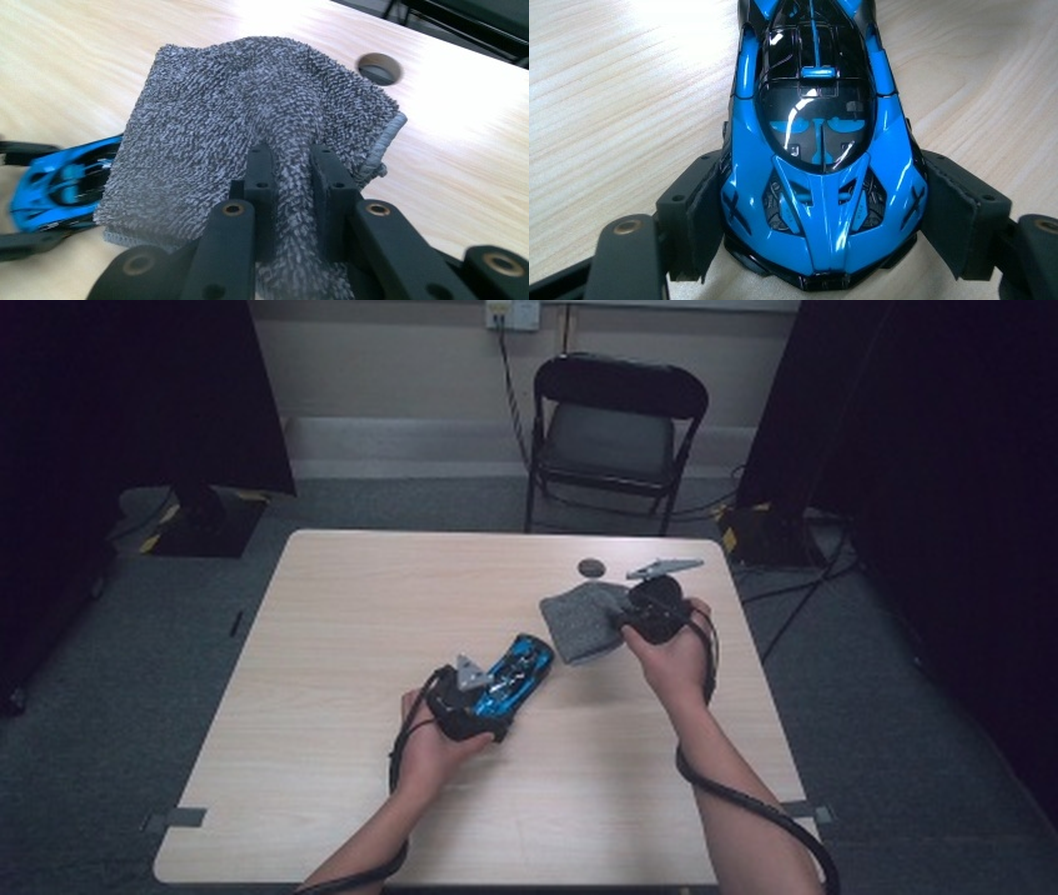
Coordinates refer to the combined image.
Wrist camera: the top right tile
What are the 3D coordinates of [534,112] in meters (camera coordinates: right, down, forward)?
(-0.124, -0.018, 0.129)

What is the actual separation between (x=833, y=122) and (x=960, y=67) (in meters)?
0.107

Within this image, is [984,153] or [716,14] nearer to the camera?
[984,153]

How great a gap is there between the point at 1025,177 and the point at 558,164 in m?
0.199

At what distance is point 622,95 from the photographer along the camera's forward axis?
0.135 m

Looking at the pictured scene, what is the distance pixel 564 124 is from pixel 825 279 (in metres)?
0.135

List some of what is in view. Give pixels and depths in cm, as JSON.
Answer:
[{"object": "wooden table", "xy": [606, 94], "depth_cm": 13.5}]

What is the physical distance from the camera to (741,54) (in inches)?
3.81

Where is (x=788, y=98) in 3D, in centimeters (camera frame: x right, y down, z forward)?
(-0.2, -1.6, 8.2)

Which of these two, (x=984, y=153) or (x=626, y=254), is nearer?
(x=626, y=254)

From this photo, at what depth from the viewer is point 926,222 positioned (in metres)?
0.082

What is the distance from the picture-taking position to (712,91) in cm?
13.6

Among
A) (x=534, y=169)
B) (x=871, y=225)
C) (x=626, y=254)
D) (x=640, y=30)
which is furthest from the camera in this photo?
(x=640, y=30)

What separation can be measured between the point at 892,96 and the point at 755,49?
50 mm

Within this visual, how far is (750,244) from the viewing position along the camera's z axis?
2.91 inches

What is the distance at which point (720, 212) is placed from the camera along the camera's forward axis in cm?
7.8

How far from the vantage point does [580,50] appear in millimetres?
150

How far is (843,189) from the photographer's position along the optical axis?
7.5cm
